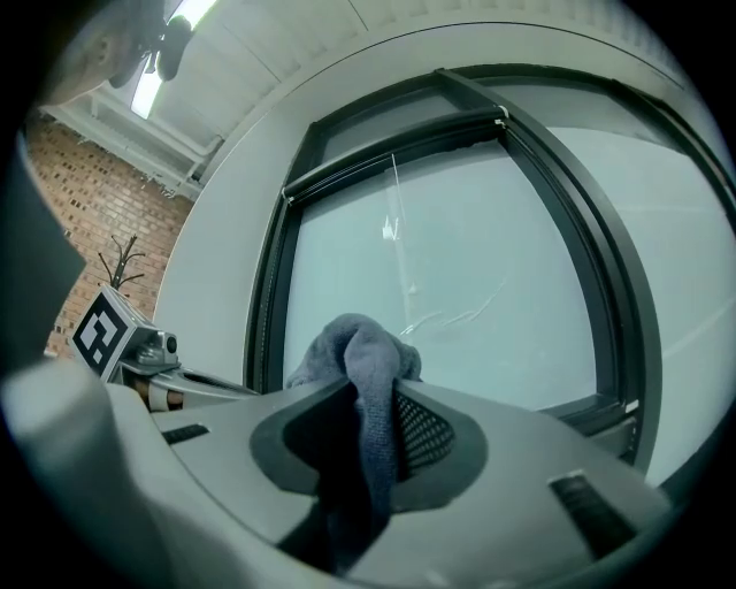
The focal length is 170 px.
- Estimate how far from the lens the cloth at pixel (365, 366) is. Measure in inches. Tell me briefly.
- The cloth at pixel (365, 366) sits 4 in from the camera.
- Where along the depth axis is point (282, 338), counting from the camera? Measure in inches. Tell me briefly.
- Along the camera's viewing axis, point (282, 338) is 20 in out.
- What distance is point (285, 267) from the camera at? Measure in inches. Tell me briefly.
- Measured from the camera, point (285, 267) is 22 in away.
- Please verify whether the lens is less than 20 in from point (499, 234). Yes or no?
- yes
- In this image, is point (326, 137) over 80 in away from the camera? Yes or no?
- no
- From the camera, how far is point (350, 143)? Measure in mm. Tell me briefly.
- Point (350, 143) is at a depth of 866 mm.
